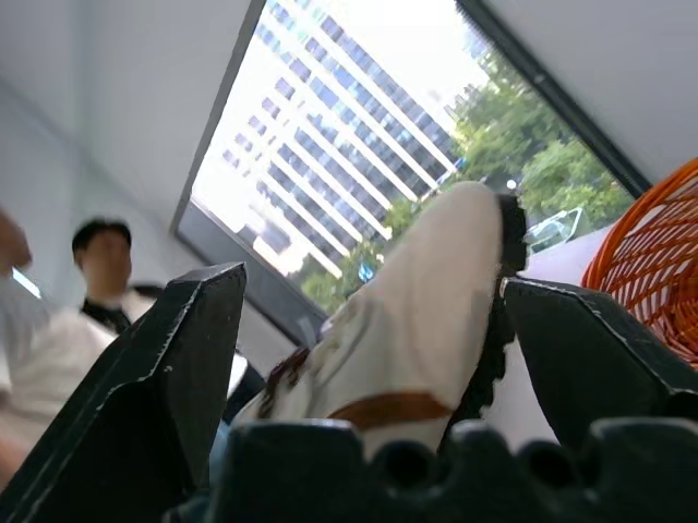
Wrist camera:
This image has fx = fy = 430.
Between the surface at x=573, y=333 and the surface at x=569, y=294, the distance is 0.007 m.
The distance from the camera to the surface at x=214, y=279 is 0.081 m.
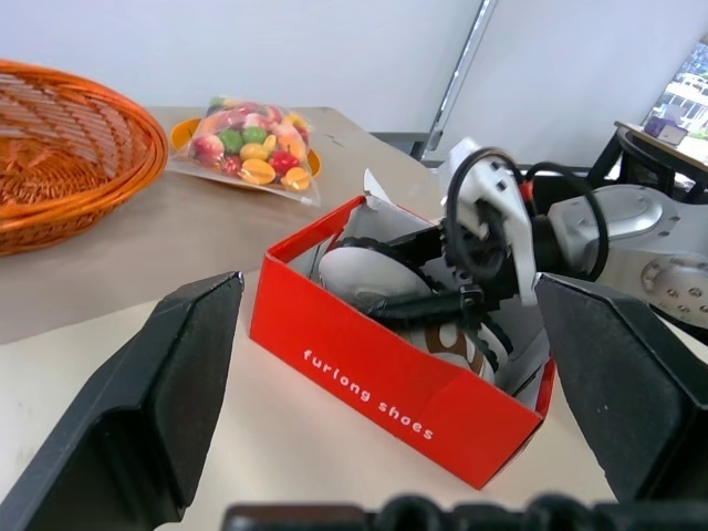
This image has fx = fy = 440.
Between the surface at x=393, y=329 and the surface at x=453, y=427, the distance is 0.068 m.
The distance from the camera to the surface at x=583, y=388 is 0.082 m.
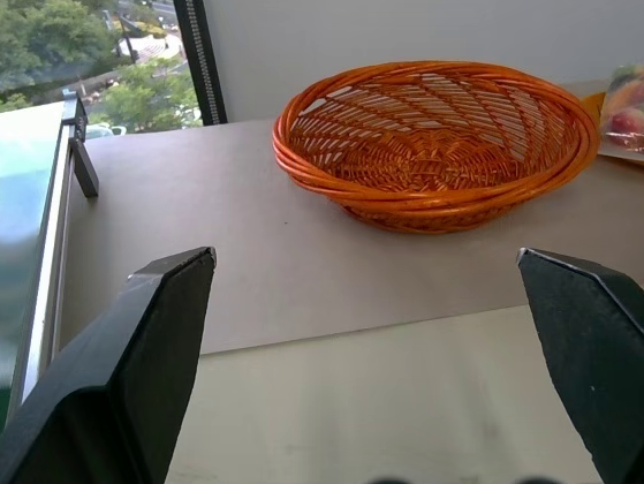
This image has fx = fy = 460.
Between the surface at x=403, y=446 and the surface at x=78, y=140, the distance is 0.365 m.
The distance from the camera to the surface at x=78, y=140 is 0.403 m.
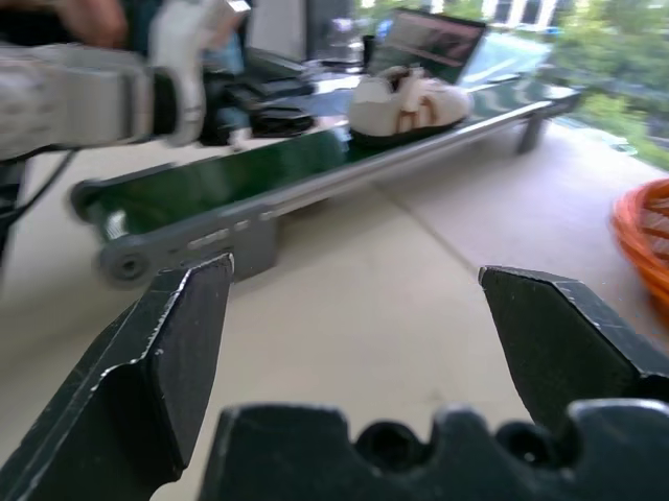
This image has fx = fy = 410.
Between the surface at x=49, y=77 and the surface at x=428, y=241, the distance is 0.299 m.
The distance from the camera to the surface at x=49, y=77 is 0.213 m.
